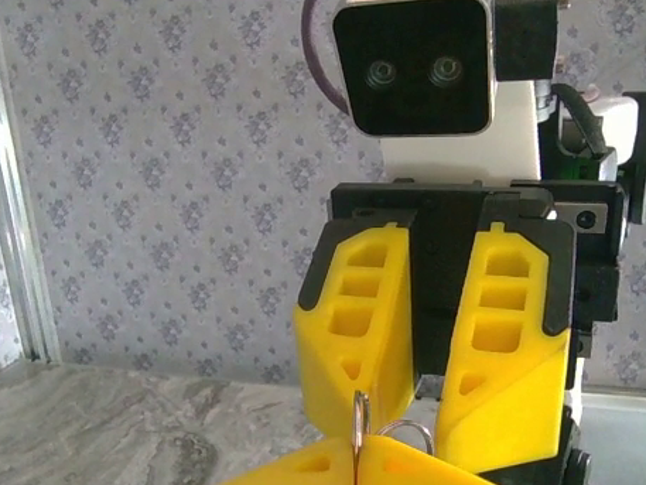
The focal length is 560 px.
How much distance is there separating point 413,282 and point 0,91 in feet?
2.92

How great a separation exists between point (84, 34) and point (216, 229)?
1.100ft

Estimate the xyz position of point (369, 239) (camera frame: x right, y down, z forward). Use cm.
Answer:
(1.3, -0.1, 15.9)

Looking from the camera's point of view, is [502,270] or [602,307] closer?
[502,270]

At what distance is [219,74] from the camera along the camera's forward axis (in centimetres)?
78.2

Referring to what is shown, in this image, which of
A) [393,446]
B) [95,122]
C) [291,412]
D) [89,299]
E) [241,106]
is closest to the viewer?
[393,446]

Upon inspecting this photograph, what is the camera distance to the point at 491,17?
141mm

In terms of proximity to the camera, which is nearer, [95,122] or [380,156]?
[380,156]

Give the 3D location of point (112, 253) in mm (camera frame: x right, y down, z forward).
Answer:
(-337, 19, 901)

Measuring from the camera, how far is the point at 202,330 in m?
0.90

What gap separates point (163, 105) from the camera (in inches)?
32.04

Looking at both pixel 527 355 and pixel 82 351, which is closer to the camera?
pixel 527 355

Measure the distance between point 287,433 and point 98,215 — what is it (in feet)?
1.53

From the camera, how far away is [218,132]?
80.5 centimetres

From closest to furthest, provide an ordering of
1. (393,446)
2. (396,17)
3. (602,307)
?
(393,446), (396,17), (602,307)

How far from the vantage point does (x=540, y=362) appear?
117mm

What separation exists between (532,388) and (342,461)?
5.7cm

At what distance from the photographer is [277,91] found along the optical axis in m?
0.77

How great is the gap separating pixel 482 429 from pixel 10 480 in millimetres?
666

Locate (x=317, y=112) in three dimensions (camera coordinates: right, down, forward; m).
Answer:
(-0.007, -0.176, 0.763)

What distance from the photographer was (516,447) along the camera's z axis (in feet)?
0.40

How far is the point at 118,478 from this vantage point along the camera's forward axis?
607 mm

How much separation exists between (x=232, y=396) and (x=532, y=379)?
2.293 feet
